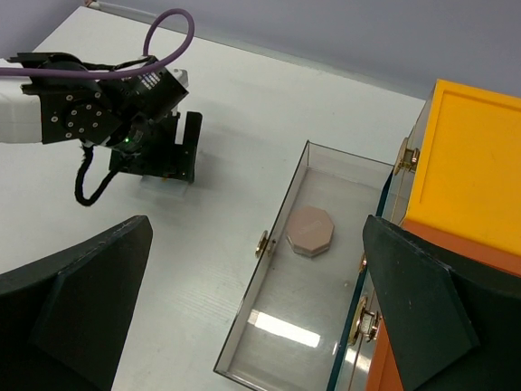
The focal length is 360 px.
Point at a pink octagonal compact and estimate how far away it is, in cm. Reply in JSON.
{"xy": [310, 231], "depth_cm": 49.6}
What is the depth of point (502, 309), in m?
0.063
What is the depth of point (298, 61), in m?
0.711
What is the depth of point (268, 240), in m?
0.482
